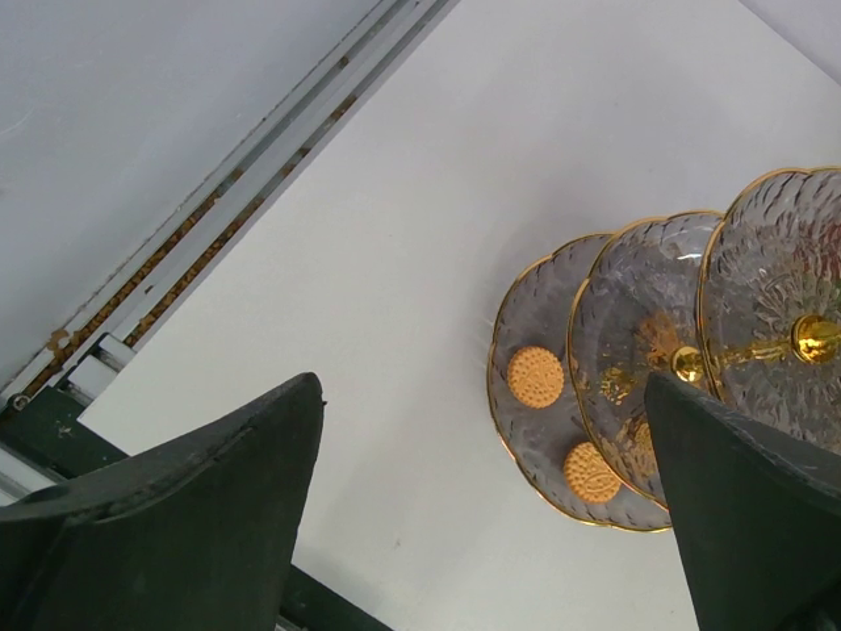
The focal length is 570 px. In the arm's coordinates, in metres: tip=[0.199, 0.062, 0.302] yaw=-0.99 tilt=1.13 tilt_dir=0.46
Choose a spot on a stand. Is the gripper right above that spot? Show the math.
Stand: at (785, 263)
Going straight down, the gripper lands at: (393, 428)
Gap right in the image: about 0.158 m
Gap up in the image: about 0.065 m
Image right, in the arm's axes = (cos(yaw), sin(yaw)) = (cos(-0.99), sin(-0.99)) = (0.549, -0.836)
Image up, in the arm's axes = (-sin(yaw), cos(yaw)) = (0.836, 0.549)
Move = gap right * image right + gap up * image up = 0.158 * (0.549, -0.836) + 0.065 * (0.836, 0.549) = (0.141, -0.096) m
Goal = tip + move = (0.199, 0.062) + (0.141, -0.096) = (0.340, -0.034) m
Distance to move = sqrt(0.141^2 + (-0.096)^2) = 0.171 m
Lined up (within 0.02 m)? 0.171 >= 0.02, so no
